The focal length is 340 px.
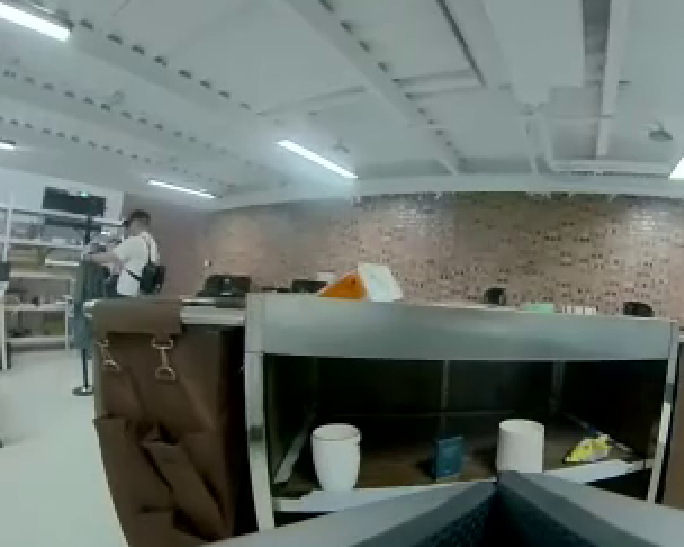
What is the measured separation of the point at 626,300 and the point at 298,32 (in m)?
4.013

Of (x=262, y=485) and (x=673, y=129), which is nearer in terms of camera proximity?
(x=262, y=485)

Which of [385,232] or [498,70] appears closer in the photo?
[498,70]

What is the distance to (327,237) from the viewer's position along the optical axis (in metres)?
5.114

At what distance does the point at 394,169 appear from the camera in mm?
4561

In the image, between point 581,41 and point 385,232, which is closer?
point 581,41

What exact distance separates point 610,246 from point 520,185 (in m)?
1.309

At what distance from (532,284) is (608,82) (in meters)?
2.371

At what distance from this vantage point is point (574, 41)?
4.584 ft

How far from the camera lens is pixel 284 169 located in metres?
5.343

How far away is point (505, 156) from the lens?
369.0 centimetres

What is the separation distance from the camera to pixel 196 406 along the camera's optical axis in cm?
50.0

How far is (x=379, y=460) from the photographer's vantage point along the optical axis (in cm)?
59.7

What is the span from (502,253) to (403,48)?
247.2cm

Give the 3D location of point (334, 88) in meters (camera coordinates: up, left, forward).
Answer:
(1.662, 0.160, 3.104)

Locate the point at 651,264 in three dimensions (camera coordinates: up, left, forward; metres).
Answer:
(0.210, -3.290, 2.676)

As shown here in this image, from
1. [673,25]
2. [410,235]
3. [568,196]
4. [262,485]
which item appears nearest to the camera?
[262,485]

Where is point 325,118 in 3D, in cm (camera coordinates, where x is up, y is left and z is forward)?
(163.3, 25.0, 370.0)

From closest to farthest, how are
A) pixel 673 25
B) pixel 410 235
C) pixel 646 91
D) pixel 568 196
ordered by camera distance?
pixel 673 25 → pixel 646 91 → pixel 568 196 → pixel 410 235

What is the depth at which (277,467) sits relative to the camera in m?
0.561

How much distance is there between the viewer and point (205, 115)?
389.4 cm

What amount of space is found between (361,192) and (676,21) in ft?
13.269

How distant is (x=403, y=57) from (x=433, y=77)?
322mm
